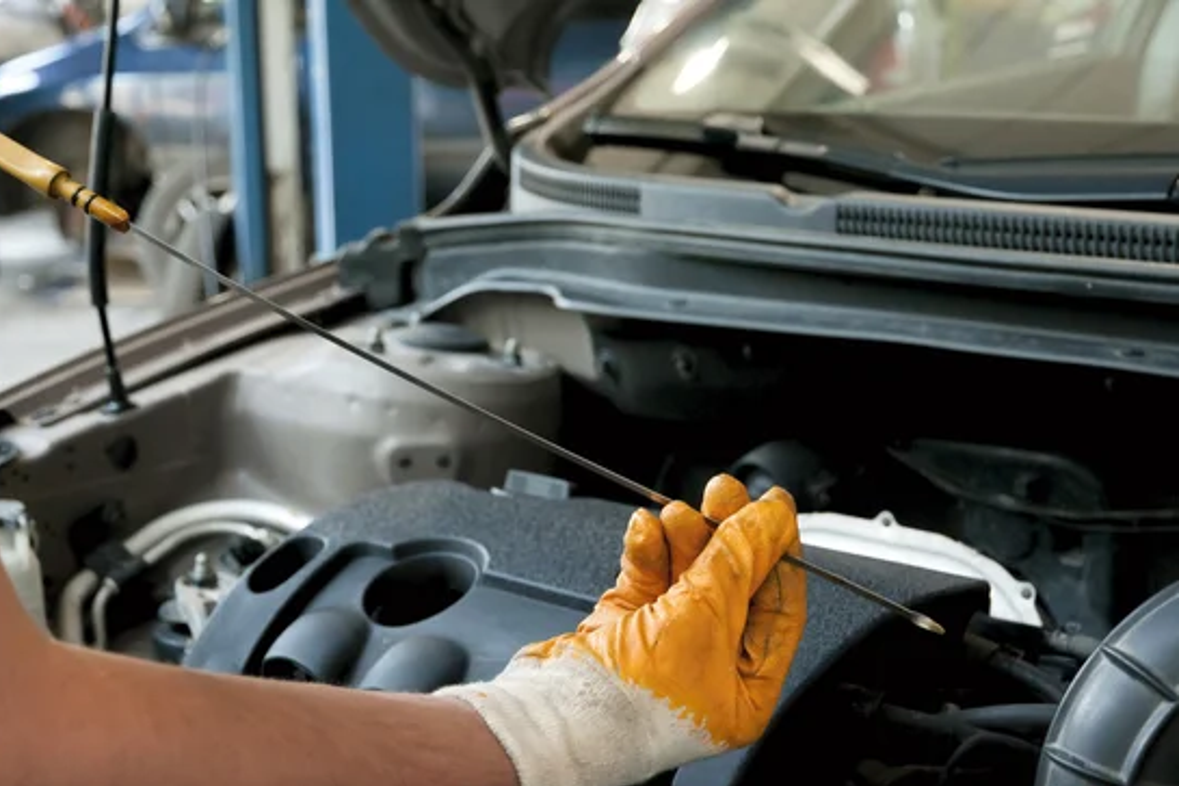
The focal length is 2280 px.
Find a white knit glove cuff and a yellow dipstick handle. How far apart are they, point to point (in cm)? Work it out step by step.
White knit glove cuff: pixel (578, 732), depth ~ 94.1 cm
Yellow dipstick handle: pixel (1, 150), depth ~ 103.1 cm
Offset in the image plane ~ 36.1 cm
Depth offset = 103.1 - 94.1 = 9.0 cm
Total distance = sqrt(offset in the image plane**2 + depth offset**2) = sqrt(36.1**2 + 9.0**2) = 37.2 cm
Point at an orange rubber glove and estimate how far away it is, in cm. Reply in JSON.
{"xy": [654, 655], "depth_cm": 95.1}
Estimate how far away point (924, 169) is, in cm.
127.2
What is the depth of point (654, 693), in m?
0.951
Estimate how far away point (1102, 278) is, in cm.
113.0
